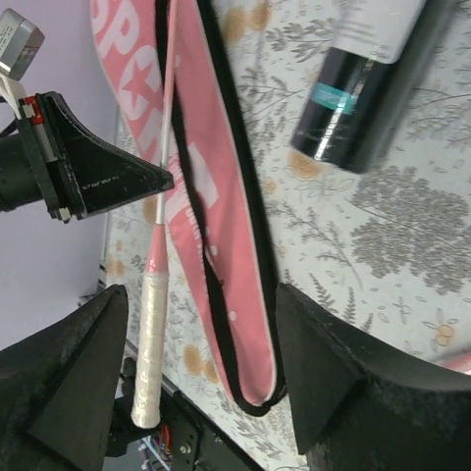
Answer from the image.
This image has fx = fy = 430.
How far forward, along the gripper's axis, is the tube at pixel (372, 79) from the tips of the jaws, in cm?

Roughly 18.2 centimeters

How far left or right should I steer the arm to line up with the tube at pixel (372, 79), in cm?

Right by 11.4 centimeters

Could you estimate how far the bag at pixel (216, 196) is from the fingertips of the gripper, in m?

Roughly 0.338 meters

